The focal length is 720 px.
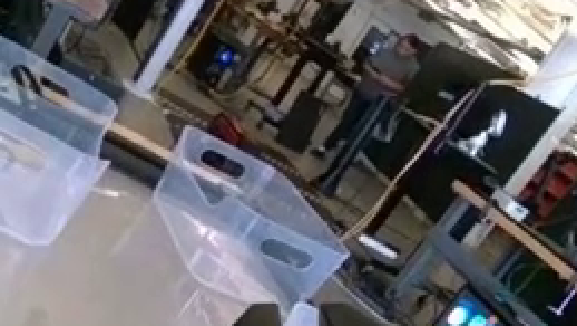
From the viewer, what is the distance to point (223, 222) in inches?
24.56

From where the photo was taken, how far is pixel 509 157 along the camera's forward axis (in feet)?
13.45

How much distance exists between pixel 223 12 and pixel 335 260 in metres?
4.39

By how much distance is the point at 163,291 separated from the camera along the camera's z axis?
56.2cm

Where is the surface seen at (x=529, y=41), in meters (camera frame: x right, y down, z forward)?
(1.576, -0.789, 5.045)

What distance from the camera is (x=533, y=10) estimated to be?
198.28 inches

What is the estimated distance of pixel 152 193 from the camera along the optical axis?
29.85 inches

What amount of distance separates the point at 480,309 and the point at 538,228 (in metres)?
0.54

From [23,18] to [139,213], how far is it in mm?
221

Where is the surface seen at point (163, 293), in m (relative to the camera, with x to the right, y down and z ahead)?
(-0.099, 0.103, 0.557)

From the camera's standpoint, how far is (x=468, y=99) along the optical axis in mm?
4134

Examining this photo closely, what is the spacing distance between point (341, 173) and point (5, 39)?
419.0 cm

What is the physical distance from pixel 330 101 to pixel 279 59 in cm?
43.8

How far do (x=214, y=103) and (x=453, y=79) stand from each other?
1.53 metres

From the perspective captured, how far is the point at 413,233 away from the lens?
442.5cm

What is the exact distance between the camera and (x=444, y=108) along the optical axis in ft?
13.90

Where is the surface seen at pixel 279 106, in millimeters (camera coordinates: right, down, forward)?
(-73, -365, 4854)

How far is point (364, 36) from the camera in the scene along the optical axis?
193.78 inches
